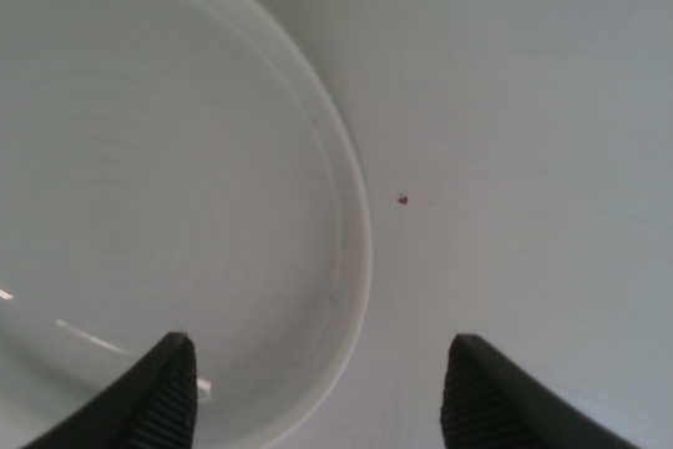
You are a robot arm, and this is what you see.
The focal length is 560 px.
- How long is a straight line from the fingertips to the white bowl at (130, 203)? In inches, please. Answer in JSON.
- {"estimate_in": 4.4}
